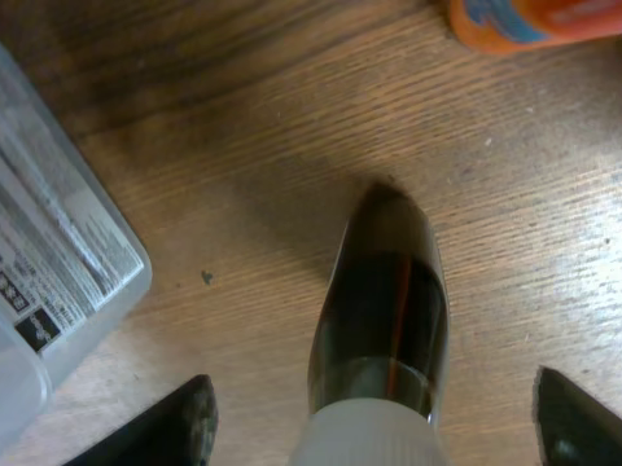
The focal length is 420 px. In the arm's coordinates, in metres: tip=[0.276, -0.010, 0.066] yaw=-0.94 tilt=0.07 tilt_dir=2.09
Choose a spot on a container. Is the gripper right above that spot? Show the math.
Container: pixel (51, 266)
Going straight down, the gripper lands at: (377, 240)
Gap right in the image ≈ -0.096 m
Gap up in the image ≈ 0.009 m, after correcting for the viewing angle (in raw pixels, the point is below the landing spot)
Image right, in the arm's axes = (cos(yaw), sin(yaw)) = (cos(-0.94), sin(-0.94)) = (0.590, -0.808)
Image up, in the arm's axes = (-sin(yaw), cos(yaw)) = (0.808, 0.590)
Move = gap right * image right + gap up * image up = -0.096 * (0.590, -0.808) + 0.009 * (0.808, 0.590) = (-0.049, 0.083) m
Goal = tip + move = (0.276, -0.010) + (-0.049, 0.083) = (0.227, 0.073) m
Length of the move = sqrt((-0.049)^2 + 0.083^2) = 0.096 m
Lined up (within 0.02 m)? 0.096 >= 0.02, so no
